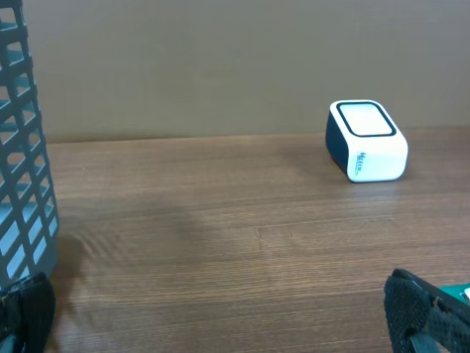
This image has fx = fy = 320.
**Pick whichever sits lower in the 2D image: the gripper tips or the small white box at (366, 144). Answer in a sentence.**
In the 2D image, the gripper tips appear lower than the small white box at (366, 144).

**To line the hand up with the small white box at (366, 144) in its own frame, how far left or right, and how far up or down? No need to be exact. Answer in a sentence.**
It's 8 inches to the right and 3 inches down in the gripper's frame.

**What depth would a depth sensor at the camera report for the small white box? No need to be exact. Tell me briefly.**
Somewhere near 18 inches.

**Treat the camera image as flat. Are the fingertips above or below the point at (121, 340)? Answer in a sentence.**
The fingertips appear above the point at (121, 340) in the camera image.

